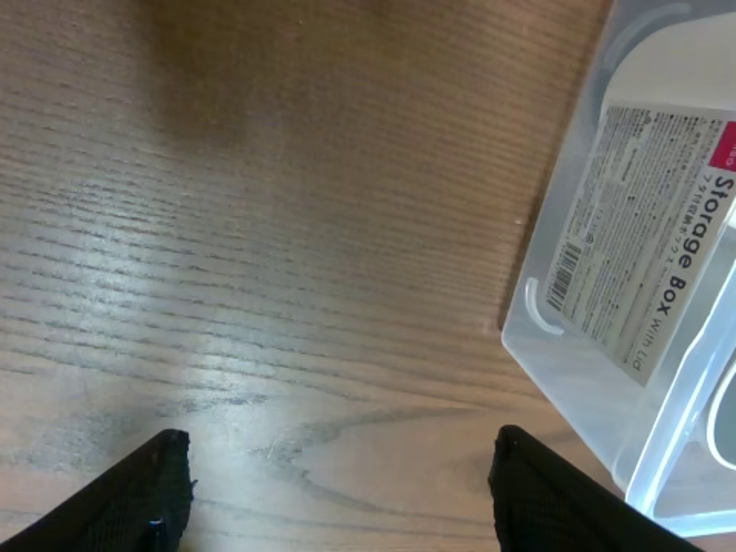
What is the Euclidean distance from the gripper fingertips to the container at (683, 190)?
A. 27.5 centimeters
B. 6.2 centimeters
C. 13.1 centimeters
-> C. 13.1 centimeters
